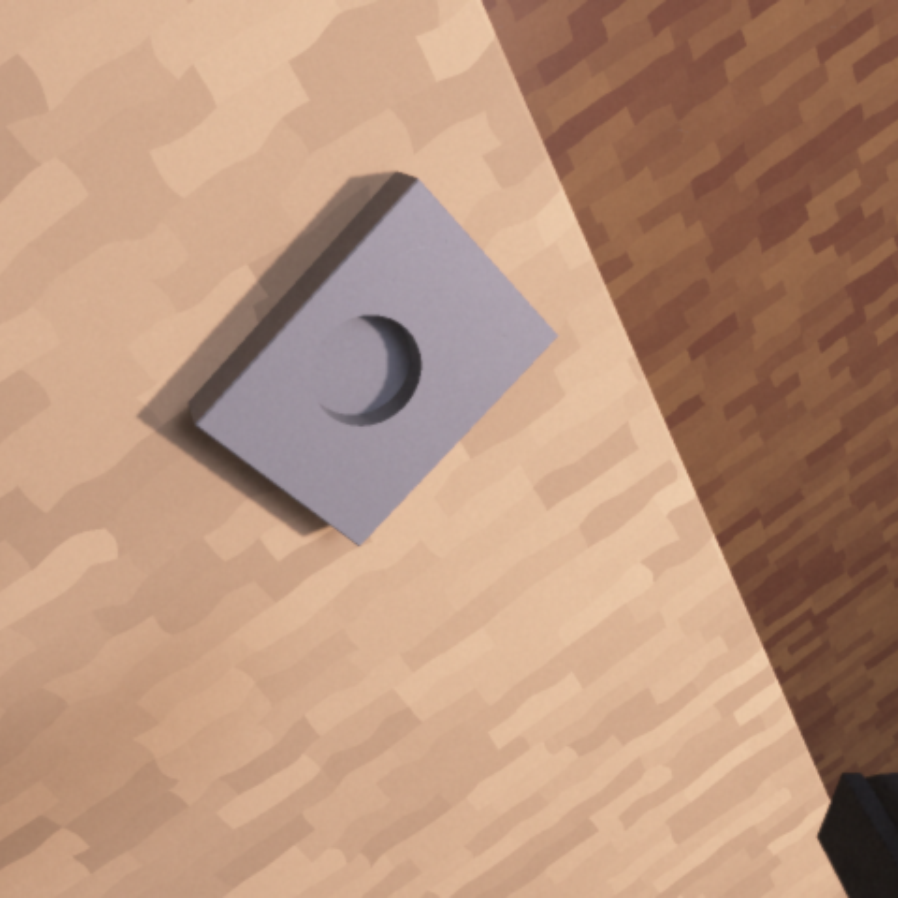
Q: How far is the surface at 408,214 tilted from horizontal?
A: Approx. 0 degrees
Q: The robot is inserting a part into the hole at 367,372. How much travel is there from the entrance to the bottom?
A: Approx. 1 centimetre
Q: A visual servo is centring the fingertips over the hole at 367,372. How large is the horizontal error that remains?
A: Approx. 4 centimetres
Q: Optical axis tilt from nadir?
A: Approx. 33 degrees
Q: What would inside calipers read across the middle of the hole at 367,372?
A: Approx. 3 centimetres
